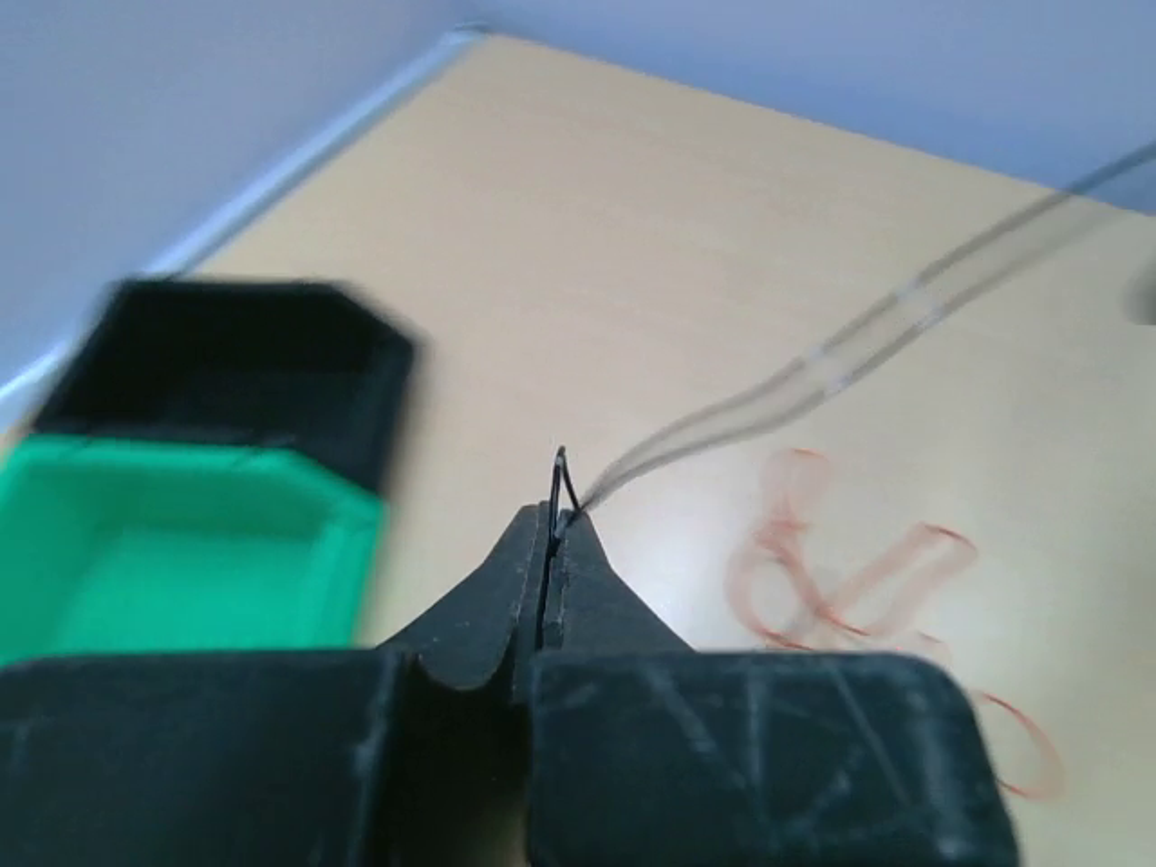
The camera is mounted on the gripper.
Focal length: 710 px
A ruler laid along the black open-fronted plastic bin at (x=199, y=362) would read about 176 millimeters.
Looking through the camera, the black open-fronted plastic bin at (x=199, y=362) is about 467 millimeters away.
